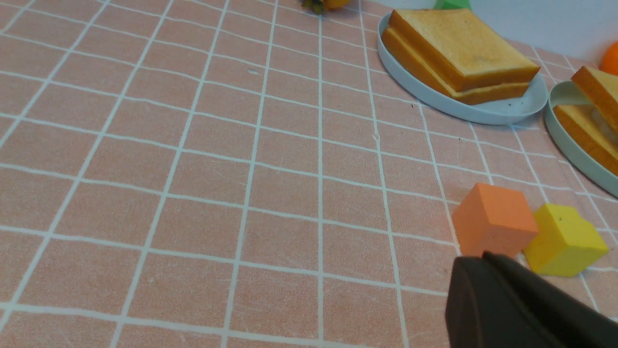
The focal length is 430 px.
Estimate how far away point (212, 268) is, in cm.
24.2
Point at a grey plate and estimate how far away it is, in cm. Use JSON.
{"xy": [505, 111], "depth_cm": 46.0}
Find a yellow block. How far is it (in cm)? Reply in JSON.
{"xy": [567, 247], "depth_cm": 28.7}
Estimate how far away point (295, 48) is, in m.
0.446
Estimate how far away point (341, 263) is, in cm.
27.3
